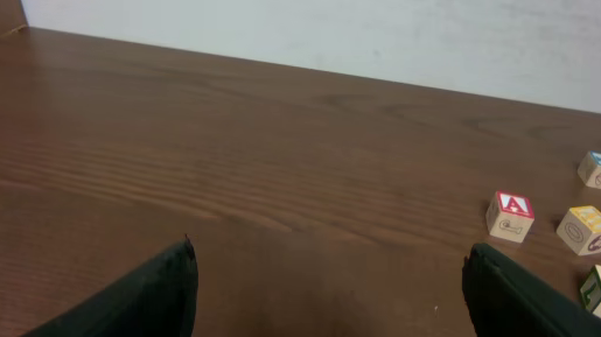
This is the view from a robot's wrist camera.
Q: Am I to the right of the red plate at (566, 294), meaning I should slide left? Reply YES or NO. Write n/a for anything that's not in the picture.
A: n/a
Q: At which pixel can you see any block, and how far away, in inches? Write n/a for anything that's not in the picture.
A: (512, 216), 12.8 in
